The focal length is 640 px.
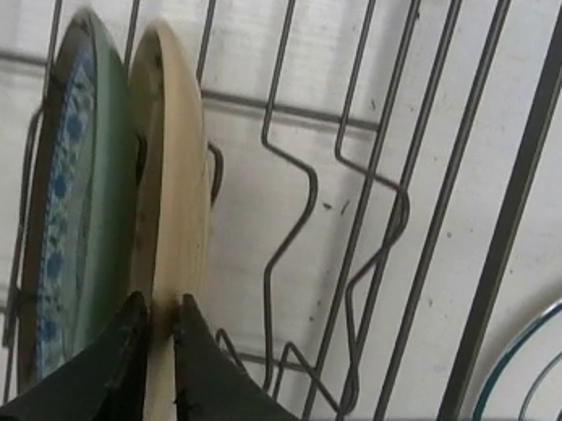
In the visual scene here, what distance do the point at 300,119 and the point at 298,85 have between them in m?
0.01

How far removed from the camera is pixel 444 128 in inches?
11.52

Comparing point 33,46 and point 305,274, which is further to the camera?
point 305,274

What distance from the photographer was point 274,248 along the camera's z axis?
297mm

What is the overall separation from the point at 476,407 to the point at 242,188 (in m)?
0.16

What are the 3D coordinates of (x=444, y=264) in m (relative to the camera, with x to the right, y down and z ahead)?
(0.074, 0.025, 0.305)

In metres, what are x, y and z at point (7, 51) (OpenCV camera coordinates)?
(-0.121, -0.071, 0.270)

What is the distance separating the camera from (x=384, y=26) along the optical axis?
282mm

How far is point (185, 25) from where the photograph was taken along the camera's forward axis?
275 millimetres

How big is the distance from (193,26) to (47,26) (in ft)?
0.21

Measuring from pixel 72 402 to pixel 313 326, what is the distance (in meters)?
0.23

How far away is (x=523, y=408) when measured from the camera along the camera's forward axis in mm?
318

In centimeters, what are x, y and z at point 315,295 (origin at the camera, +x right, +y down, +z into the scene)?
(1.5, 4.0, 30.2)

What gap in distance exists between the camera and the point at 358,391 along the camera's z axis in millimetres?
314

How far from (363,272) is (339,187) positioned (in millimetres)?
42

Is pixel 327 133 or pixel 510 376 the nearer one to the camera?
pixel 327 133

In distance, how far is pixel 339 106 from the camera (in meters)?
0.29

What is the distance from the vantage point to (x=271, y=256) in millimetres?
297

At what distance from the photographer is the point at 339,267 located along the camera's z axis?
0.30 m

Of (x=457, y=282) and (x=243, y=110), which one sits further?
(x=457, y=282)

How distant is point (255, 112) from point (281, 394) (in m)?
0.14
